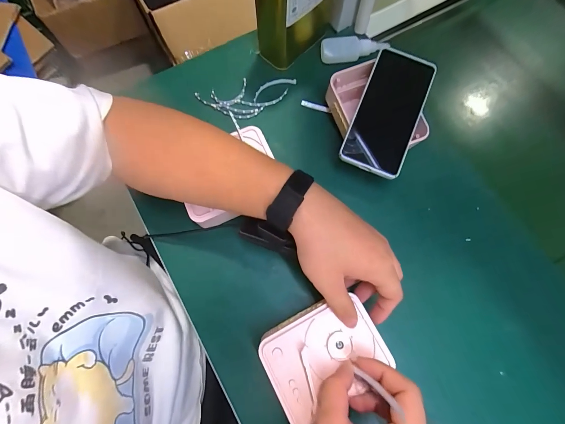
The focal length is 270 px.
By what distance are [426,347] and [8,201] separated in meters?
0.569

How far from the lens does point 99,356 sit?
0.292 m

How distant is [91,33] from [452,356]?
1.608m

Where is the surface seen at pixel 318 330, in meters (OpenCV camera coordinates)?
(0.039, 0.131, 0.294)

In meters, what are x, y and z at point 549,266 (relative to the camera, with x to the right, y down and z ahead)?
(0.403, 0.083, 0.403)

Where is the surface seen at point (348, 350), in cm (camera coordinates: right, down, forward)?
(7.1, 15.0, 28.9)

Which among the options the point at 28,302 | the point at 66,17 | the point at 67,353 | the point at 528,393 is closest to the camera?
the point at 28,302

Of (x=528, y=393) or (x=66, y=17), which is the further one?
(x=66, y=17)

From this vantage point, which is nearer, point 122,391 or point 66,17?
point 122,391

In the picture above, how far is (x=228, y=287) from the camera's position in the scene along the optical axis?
34.9cm

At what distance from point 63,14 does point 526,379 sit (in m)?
1.681

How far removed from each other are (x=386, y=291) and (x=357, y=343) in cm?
7.1

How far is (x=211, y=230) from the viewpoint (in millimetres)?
350

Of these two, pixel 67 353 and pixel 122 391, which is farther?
pixel 122 391

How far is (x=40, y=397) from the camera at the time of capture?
0.708 feet

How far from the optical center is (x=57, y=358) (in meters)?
0.252

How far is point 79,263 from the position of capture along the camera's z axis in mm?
270

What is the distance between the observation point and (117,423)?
0.940 ft

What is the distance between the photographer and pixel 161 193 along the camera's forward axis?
0.304m

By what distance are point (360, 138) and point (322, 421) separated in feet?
1.119

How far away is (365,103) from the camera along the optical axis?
363mm

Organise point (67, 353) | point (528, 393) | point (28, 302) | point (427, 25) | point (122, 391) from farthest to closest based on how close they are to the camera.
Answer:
point (427, 25)
point (528, 393)
point (122, 391)
point (67, 353)
point (28, 302)

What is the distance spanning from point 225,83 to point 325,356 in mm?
405
